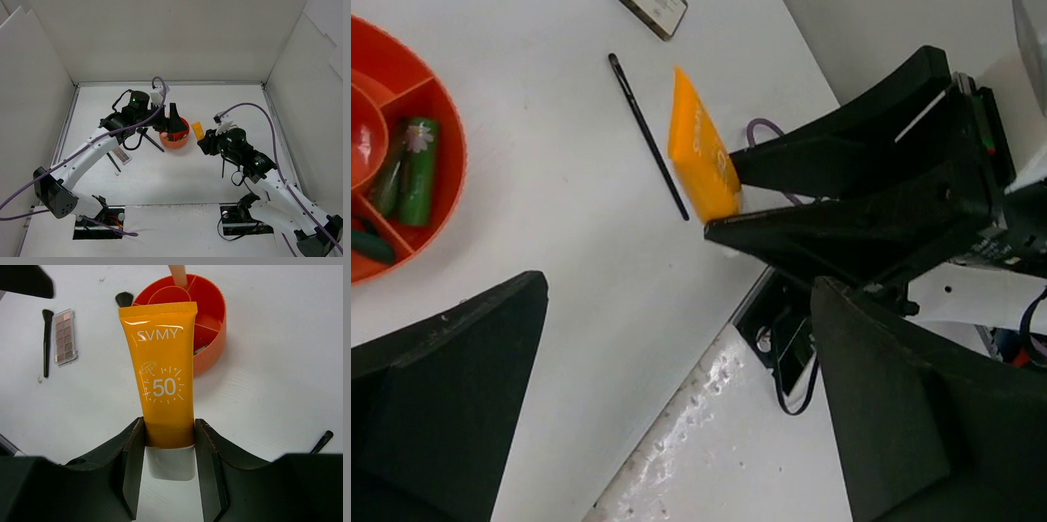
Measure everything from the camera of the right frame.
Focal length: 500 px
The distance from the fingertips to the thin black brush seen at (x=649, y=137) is 34.6 centimeters.
